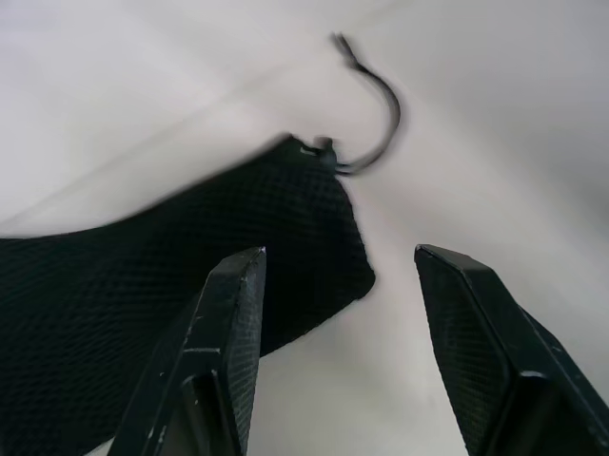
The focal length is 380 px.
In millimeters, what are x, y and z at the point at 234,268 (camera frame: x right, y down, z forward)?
(-15, 8, 79)

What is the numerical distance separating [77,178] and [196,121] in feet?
0.217

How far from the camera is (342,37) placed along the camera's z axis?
236mm

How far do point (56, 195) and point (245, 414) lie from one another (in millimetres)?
160

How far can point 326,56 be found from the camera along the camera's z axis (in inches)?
8.96

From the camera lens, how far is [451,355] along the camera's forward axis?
0.255 ft

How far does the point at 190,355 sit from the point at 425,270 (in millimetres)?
61

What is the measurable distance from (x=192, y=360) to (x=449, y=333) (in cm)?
5.2

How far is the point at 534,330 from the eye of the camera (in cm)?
6.3

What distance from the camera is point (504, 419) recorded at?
0.061m

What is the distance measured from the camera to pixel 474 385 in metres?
0.068

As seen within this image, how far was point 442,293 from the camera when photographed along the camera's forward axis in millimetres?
83

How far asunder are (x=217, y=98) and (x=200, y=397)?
7.29 inches

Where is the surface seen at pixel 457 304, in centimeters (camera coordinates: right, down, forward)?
(3.0, 1.5, 7.4)

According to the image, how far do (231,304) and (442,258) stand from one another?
0.156 feet

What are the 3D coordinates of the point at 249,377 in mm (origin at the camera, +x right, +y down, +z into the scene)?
(-11, 29, 74)

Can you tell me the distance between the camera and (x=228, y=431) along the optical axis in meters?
0.064

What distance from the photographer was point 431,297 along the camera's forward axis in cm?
9.1
